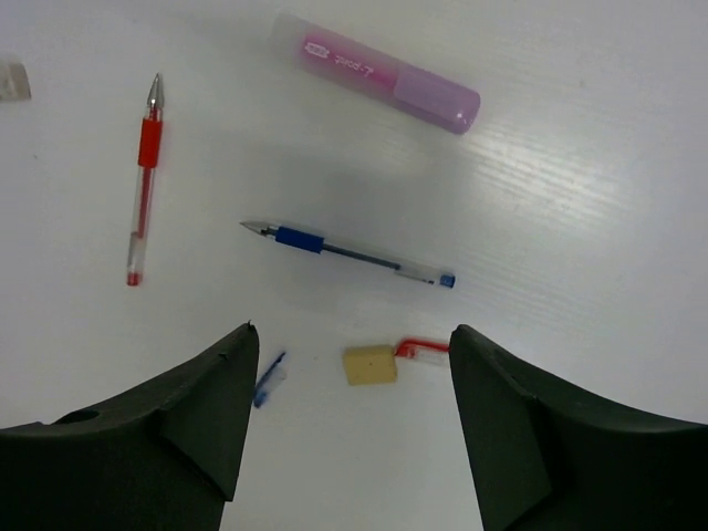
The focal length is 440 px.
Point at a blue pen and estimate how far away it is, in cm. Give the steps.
Position in the image: (283, 235)
Edge pixels: (242, 223), (453, 282)
Size in the image = sqrt((453 - 242)**2 + (282 - 223)**2) = 219 px
True size ~ 13.7 cm
Depth = focal length * true size / size in the image = 440 * 13.7 / 219 = 27.5 cm
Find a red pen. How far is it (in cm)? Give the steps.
Position in the image: (151, 133)
Edge pixels: (132, 286), (158, 73)
Size in the image = sqrt((158 - 132)**2 + (286 - 73)**2) = 215 px
True size ~ 14.0 cm
Depth = focal length * true size / size in the image = 440 * 14.0 / 215 = 28.7 cm
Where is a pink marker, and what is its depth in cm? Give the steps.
Position in the image: (424, 94)
Edge pixels: (272, 32), (475, 116)
Size in the image = sqrt((475 - 272)**2 + (116 - 32)**2) = 220 px
True size ~ 12.2 cm
Depth = focal length * true size / size in the image = 440 * 12.2 / 220 = 24.4 cm
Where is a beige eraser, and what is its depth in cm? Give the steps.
Position in the image: (367, 364)
Edge pixels: (344, 367), (395, 363)
Size in the image = sqrt((395 - 344)**2 + (367 - 363)**2) = 51 px
True size ~ 3.4 cm
Depth = focal length * true size / size in the image = 440 * 3.4 / 51 = 29.3 cm
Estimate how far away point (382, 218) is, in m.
0.26
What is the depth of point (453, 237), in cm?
26.1
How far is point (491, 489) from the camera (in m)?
0.10
